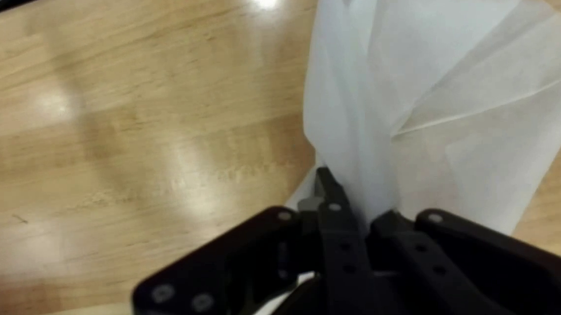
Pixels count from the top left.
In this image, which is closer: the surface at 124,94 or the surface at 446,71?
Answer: surface at 446,71
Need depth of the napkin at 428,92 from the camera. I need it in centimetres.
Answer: 17.0
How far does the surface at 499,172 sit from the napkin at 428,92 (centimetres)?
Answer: 4.9
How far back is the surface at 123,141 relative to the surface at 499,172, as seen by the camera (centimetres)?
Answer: 2.8
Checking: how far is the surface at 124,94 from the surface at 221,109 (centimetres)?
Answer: 5.6
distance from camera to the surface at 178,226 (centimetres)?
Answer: 19.1
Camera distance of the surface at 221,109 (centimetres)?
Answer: 18.6
